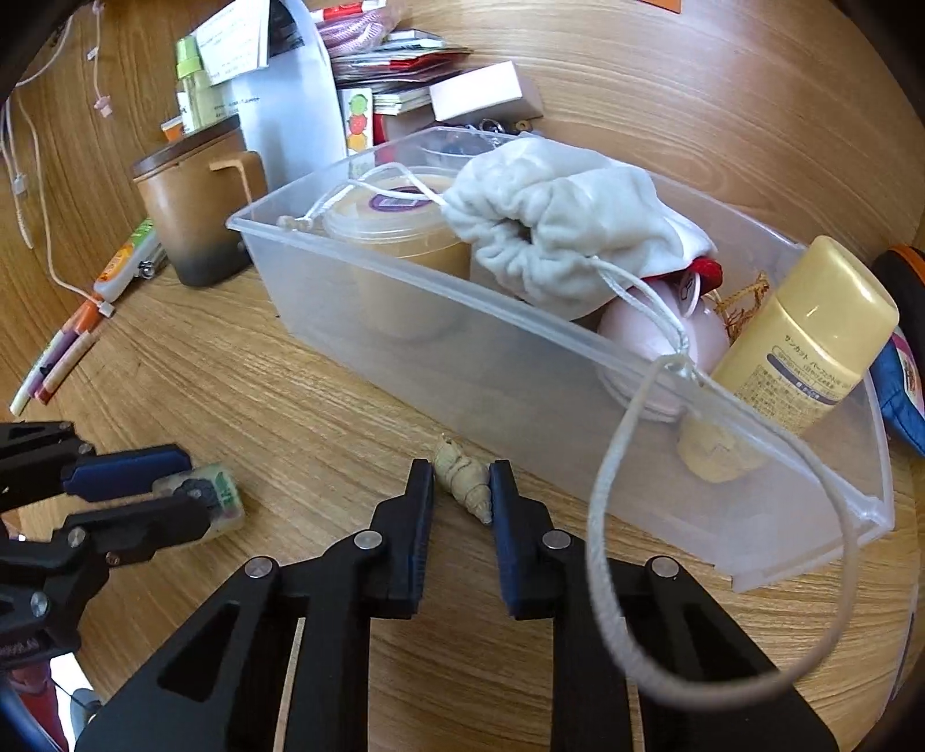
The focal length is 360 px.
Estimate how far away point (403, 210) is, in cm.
12.8
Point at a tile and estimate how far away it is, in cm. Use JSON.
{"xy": [211, 497], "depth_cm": 10.1}
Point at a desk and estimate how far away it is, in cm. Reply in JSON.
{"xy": [289, 416], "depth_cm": 14.8}
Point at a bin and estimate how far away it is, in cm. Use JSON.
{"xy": [520, 382], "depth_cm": 8.9}
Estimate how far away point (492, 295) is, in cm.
7.7
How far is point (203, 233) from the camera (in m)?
0.180
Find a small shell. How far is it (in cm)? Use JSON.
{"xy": [462, 485], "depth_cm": 11.6}
